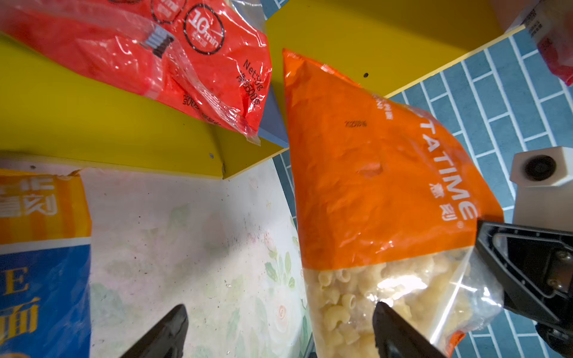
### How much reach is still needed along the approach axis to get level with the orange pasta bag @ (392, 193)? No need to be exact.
Something like 0.07 m.

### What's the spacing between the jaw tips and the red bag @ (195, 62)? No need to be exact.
My estimate: 0.14 m.

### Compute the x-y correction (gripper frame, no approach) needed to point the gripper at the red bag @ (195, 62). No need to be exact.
To line the gripper up with the red bag @ (195, 62) in its own frame, it should move 0.05 m to the left and 0.10 m up.

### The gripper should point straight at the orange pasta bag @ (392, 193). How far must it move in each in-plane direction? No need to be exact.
0.09 m to the right and 0.02 m up, then it's aligned.

